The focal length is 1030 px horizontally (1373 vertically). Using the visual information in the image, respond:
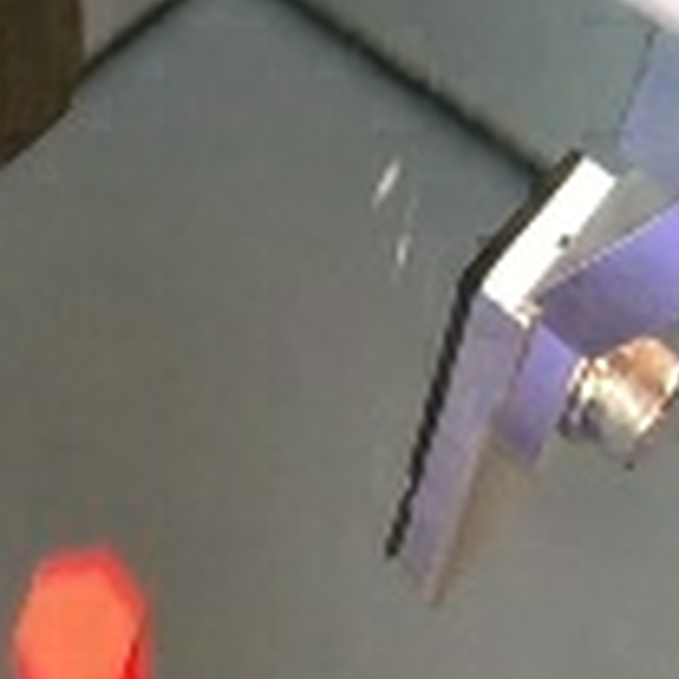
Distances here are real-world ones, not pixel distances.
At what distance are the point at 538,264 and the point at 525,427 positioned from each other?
0.047 ft

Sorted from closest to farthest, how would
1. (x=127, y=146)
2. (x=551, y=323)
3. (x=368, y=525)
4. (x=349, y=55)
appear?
(x=551, y=323) → (x=368, y=525) → (x=127, y=146) → (x=349, y=55)

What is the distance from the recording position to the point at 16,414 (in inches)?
12.59

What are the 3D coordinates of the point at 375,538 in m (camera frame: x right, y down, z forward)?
(0.010, 0.045, 0.313)

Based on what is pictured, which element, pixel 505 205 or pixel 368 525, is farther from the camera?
pixel 505 205

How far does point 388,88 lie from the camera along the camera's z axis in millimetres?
434

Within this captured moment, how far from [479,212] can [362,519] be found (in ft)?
0.390

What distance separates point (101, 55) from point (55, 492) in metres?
0.172

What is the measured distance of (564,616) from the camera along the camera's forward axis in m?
0.308

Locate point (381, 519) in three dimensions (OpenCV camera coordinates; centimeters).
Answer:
(1.2, 4.1, 31.8)

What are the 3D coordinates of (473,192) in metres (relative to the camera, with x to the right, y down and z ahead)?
(0.048, -0.040, 0.404)

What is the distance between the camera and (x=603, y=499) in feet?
1.094

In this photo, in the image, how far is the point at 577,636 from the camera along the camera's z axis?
0.305 metres

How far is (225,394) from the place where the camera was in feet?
1.102

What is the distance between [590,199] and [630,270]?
0.012m

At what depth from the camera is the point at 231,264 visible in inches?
14.52

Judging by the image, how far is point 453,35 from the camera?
42.5 cm

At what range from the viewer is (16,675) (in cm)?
27.1

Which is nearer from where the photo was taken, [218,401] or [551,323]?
[551,323]

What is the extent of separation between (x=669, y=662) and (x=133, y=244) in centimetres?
20.2

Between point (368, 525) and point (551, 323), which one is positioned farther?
point (368, 525)

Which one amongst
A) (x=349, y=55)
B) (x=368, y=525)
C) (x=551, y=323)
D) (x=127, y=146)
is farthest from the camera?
(x=349, y=55)
